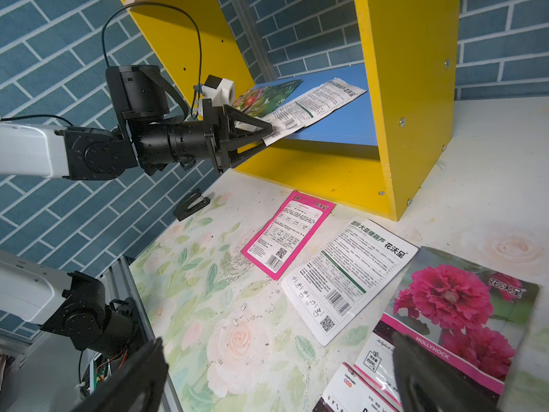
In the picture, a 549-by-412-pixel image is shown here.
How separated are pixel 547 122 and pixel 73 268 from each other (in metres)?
1.03

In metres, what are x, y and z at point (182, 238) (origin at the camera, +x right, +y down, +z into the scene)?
(-0.238, 0.080, 0.595)

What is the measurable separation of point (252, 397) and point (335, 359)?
115 millimetres

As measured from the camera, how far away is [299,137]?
1.260 feet

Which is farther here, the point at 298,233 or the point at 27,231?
the point at 27,231

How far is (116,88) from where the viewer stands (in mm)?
298

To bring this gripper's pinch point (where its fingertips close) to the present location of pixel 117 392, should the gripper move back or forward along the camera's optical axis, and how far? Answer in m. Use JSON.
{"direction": "back", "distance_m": 0.028}

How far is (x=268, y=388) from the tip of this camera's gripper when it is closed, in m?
0.25

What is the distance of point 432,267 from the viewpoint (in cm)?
29.3

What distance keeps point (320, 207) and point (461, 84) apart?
0.39 metres

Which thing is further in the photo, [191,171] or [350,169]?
[191,171]

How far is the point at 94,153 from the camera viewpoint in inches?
11.78

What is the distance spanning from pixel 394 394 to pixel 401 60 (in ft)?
1.06

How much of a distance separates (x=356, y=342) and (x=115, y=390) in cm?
27.8

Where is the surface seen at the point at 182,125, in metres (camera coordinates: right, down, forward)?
(-0.134, -0.108, 0.338)

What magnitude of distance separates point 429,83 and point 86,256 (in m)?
0.83

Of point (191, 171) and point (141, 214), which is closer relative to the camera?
point (141, 214)

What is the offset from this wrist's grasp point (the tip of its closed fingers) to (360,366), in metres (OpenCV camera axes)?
(0.097, 0.116, 0.164)

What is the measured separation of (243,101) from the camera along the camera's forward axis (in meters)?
0.62

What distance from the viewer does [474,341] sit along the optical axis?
0.23 m

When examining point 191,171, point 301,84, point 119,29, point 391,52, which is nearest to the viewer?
point 391,52

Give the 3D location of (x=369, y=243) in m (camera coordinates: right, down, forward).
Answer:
(0.144, 0.053, 0.353)

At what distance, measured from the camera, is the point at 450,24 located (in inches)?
11.82

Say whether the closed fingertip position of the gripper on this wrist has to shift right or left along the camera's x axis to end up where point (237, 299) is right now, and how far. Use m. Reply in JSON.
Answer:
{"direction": "left", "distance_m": 0.063}

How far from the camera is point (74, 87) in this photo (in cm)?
53.7

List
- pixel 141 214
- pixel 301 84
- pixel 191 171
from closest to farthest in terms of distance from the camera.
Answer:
pixel 301 84
pixel 141 214
pixel 191 171

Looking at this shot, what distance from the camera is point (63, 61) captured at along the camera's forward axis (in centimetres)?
51.5
